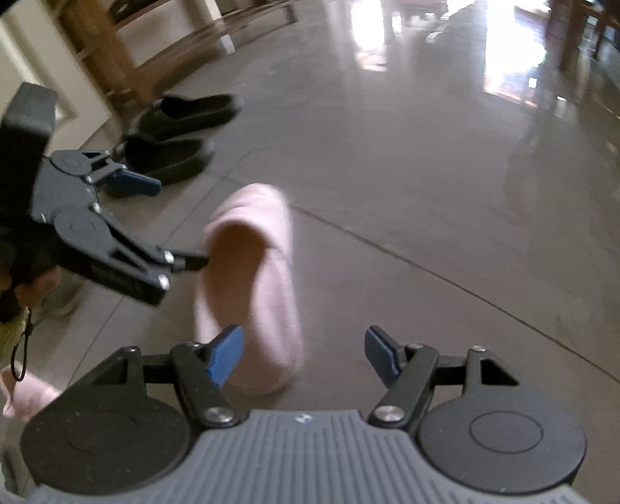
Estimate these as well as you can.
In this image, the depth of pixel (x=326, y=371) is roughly 0.23 metres.
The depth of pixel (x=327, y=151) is 0.36 metres.
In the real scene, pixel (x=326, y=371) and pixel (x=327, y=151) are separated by 0.27 metres, point to point.
